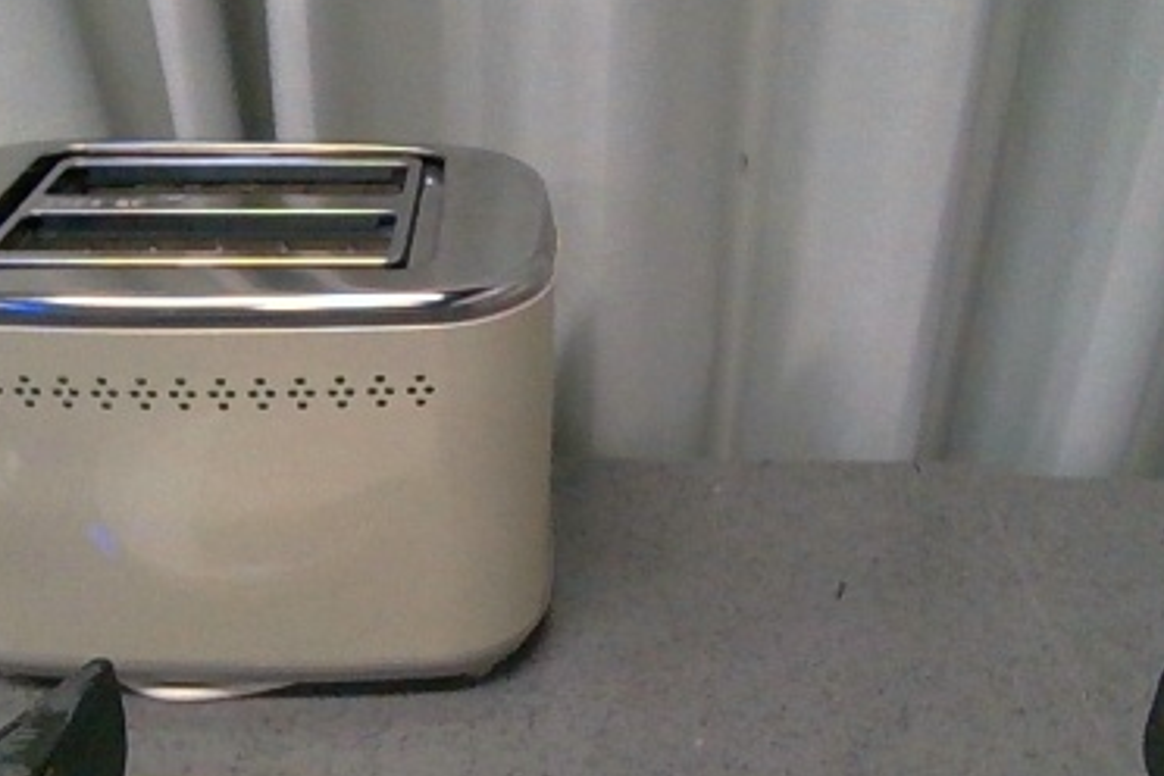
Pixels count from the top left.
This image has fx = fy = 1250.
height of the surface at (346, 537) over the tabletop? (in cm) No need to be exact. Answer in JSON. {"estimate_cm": 9}
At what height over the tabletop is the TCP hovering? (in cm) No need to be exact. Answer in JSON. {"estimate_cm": 28}
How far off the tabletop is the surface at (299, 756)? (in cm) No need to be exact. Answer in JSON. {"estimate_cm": 0}
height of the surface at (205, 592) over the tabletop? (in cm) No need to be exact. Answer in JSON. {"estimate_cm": 6}
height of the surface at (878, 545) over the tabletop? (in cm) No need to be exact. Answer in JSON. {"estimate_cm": 0}
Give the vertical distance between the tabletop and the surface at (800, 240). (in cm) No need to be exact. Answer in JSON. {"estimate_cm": 11}
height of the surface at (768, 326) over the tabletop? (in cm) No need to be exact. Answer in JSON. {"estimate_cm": 6}
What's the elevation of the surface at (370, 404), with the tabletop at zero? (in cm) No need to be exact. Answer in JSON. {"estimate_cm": 15}
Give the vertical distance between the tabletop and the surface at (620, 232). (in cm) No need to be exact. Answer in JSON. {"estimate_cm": 13}
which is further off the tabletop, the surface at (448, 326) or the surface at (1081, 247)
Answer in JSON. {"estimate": "surface at (448, 326)"}
